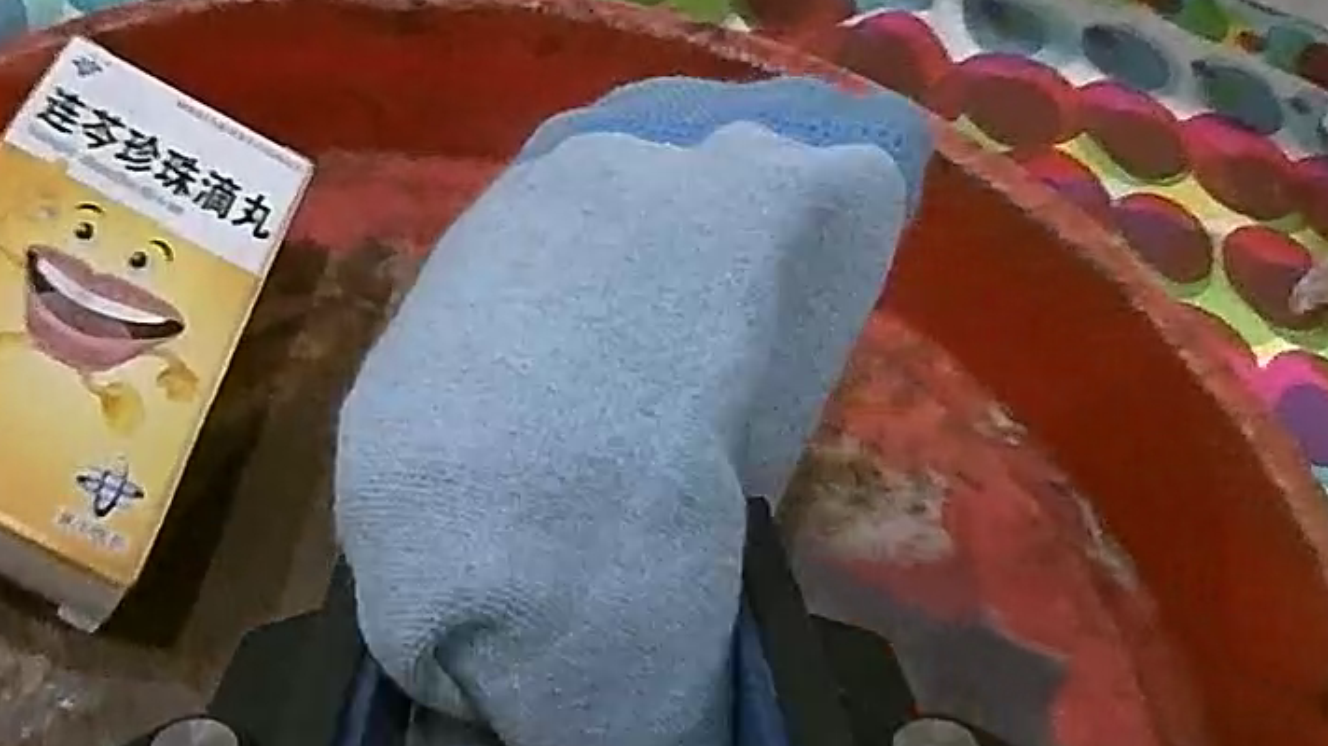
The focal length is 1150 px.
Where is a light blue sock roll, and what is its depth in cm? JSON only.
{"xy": [622, 340], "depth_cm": 10.4}
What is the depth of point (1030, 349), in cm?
19.2
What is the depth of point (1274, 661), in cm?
14.3
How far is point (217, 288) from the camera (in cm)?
18.2
